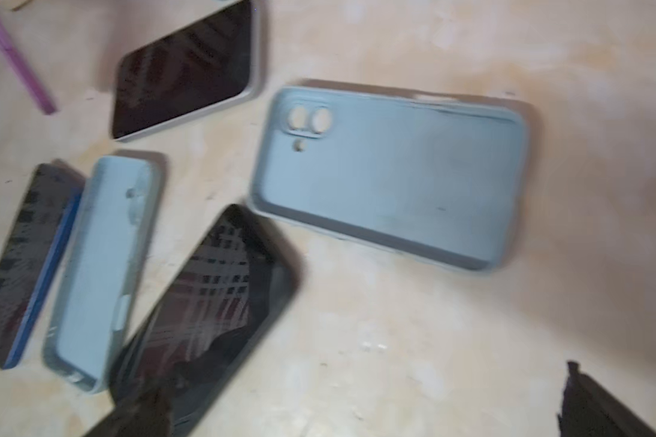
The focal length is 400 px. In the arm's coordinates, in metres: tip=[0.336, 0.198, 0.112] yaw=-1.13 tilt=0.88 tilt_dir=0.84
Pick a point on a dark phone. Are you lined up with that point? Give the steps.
Dark phone: pixel (227, 297)
Where the gripper would land if it went straight down: (455, 370)
Gap right in the picture: about -0.127 m
Gap up in the picture: about 0.033 m
Picture right, in the arm's axes = (cos(yaw), sin(yaw)) = (cos(-1.13), sin(-1.13)) = (0.427, -0.904)
Picture up, in the arm's axes = (-sin(yaw), cos(yaw)) = (0.904, 0.427)
Move = gap right * picture right + gap up * picture up = -0.127 * (0.427, -0.904) + 0.033 * (0.904, 0.427) = (-0.024, 0.129) m
Goal = tip + move = (0.336, 0.198) + (-0.024, 0.129) = (0.312, 0.327) m
Length of the move = sqrt((-0.024)^2 + 0.129^2) = 0.131 m
Lined up (within 0.02 m)? 0.131 >= 0.02, so no
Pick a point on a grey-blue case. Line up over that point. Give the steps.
Grey-blue case: pixel (407, 180)
Where the gripper would land if it went straight down: (455, 370)
Gap right in the picture: about -0.018 m
Gap up in the picture: about 0.085 m
Picture right, in the arm's axes = (cos(yaw), sin(yaw)) = (cos(-1.13), sin(-1.13)) = (0.427, -0.904)
Picture up, in the arm's axes = (-sin(yaw), cos(yaw)) = (0.904, 0.427)
Move = gap right * picture right + gap up * picture up = -0.018 * (0.427, -0.904) + 0.085 * (0.904, 0.427) = (0.069, 0.053) m
Goal = tip + move = (0.336, 0.198) + (0.069, 0.053) = (0.405, 0.251) m
Length of the move = sqrt(0.069^2 + 0.053^2) = 0.087 m
Lined up to begin with (within 0.02 m)? 0.087 >= 0.02, so no
